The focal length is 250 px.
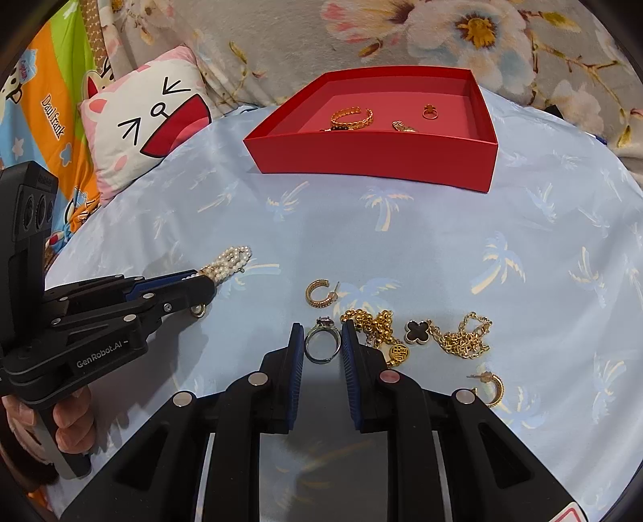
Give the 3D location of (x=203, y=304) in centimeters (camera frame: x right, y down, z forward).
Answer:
(-8.1, 2.4, 15.4)

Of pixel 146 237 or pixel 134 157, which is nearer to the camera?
pixel 146 237

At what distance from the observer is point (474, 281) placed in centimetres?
13.0

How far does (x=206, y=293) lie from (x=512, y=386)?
0.187 metres

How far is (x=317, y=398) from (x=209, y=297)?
97mm

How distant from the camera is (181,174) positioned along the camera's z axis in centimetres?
34.4

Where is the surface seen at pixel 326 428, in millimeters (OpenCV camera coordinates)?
(2, 73, 98)

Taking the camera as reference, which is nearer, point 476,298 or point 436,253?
point 476,298

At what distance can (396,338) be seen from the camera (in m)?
0.120

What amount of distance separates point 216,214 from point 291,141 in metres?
0.104

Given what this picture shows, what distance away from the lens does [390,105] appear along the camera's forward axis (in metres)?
0.287

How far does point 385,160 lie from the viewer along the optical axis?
189 millimetres

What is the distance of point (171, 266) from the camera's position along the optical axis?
19.5cm

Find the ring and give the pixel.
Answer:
(322,345)

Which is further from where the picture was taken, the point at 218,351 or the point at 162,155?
the point at 162,155

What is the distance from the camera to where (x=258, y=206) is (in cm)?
22.1

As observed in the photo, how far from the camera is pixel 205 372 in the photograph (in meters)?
0.127

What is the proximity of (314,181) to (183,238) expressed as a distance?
142 mm
